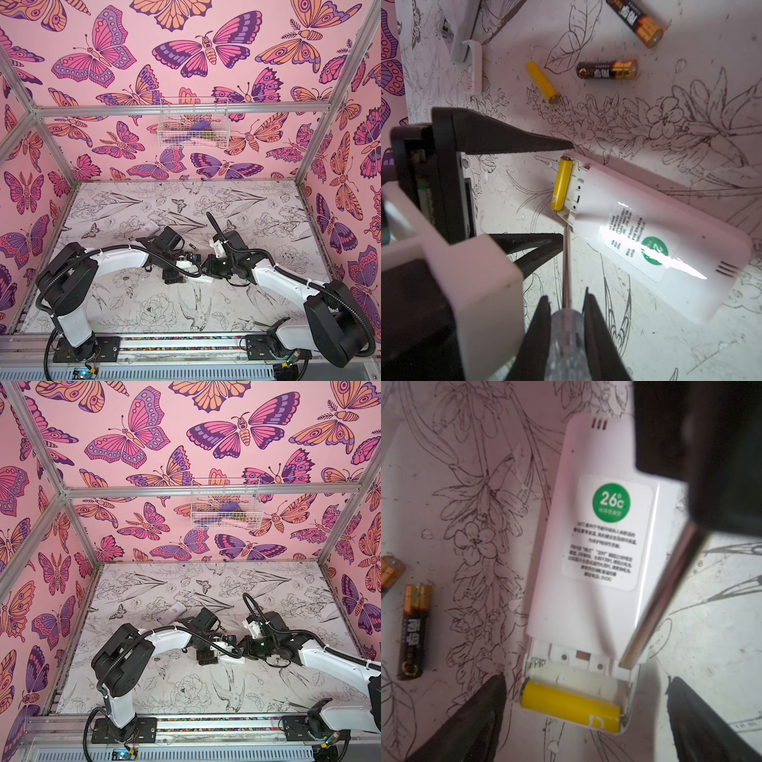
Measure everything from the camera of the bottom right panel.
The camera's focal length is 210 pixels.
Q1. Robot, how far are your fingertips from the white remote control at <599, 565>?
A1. It measures 0.05 m.

